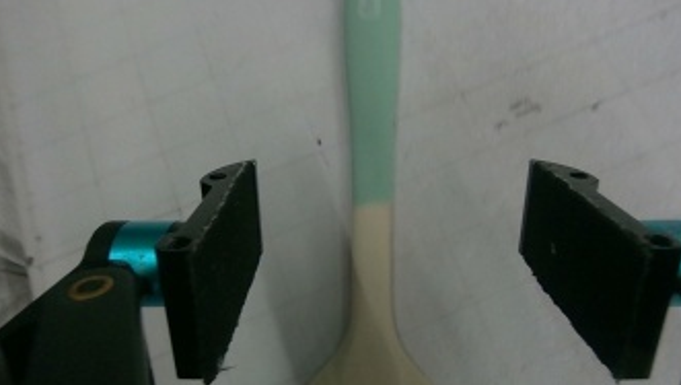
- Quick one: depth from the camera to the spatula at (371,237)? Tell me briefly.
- That's 13.2 centimeters.
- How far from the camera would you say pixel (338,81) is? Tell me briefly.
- Around 14.6 centimeters.
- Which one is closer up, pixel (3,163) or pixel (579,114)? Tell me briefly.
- Pixel (579,114) is closest.
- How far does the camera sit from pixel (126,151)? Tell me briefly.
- The camera is 14.7 centimeters from pixel (126,151).
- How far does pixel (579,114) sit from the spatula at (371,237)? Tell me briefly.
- It comes to 7.4 centimeters.
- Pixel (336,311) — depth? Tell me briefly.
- 12.9 centimeters.
